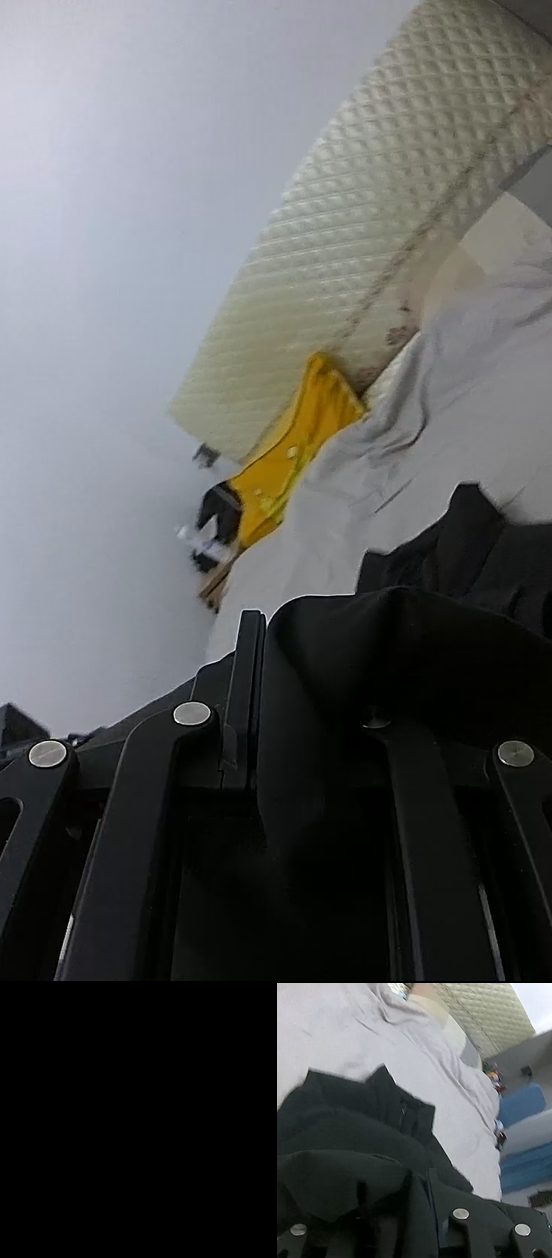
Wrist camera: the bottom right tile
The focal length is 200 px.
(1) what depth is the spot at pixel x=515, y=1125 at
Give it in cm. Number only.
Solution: 150.9
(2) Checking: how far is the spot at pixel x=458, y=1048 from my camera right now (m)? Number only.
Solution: 0.948
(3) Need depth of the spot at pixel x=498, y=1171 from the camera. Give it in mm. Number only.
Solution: 909
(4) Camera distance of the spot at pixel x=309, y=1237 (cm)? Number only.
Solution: 6.2
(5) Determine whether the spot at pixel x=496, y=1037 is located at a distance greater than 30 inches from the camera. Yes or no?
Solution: Yes
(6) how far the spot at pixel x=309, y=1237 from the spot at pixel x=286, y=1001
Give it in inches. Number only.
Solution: 18.0
